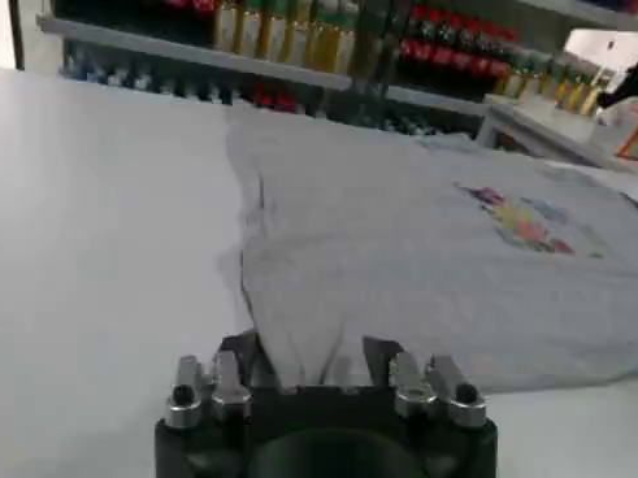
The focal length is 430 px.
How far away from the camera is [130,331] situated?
19.2 cm

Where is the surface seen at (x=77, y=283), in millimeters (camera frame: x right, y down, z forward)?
(-121, 22, 205)

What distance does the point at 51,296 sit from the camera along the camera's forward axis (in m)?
0.193

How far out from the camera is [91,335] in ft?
0.602

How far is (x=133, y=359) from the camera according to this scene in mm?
182

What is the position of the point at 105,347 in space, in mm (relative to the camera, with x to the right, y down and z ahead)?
(-94, 48, 181)

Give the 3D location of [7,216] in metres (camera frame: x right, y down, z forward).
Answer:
(-0.178, -0.013, 0.230)

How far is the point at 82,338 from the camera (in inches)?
7.11

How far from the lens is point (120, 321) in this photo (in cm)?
19.5

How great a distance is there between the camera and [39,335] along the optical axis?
0.175 m

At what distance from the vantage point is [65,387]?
0.161 metres

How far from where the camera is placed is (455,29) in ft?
4.102
